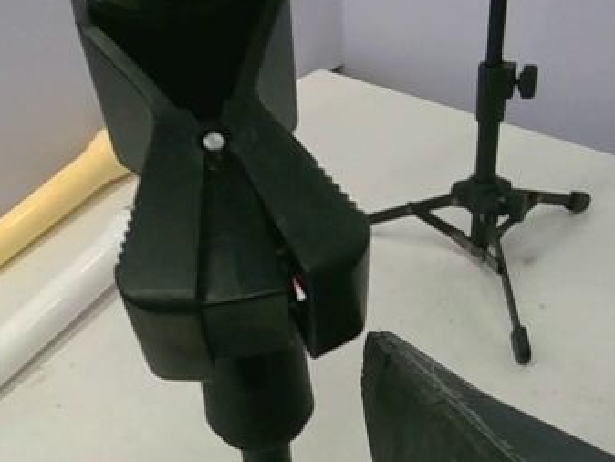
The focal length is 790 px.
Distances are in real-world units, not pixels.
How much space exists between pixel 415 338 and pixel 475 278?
0.081 metres

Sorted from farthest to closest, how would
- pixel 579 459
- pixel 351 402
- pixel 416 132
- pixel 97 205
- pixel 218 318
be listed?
pixel 416 132 > pixel 97 205 > pixel 351 402 > pixel 218 318 > pixel 579 459

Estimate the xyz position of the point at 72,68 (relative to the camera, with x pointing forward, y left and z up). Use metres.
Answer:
(0.715, 0.219, 0.151)

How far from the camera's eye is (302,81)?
92.5cm

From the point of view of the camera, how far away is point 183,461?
0.469m

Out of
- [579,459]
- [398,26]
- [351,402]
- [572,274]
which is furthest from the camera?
[398,26]

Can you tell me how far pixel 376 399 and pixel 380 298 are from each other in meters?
0.456

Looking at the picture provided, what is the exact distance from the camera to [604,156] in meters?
0.740

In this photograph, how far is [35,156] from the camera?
0.718 m

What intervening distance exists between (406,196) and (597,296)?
0.614 feet

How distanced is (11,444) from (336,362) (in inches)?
8.67

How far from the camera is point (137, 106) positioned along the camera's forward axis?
14.8 cm

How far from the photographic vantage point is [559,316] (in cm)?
56.6

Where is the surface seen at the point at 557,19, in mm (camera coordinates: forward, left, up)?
(777, -229, 196)

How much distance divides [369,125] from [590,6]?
223mm

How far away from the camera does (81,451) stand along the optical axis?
1.567 ft

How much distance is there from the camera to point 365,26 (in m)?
0.944

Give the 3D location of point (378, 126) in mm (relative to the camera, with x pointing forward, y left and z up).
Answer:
(816, -68, 104)

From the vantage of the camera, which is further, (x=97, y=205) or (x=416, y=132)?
(x=416, y=132)

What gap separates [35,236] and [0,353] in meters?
0.172

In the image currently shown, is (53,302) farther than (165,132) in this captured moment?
Yes

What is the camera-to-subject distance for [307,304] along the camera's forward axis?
0.394 feet

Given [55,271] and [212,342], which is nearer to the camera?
[212,342]
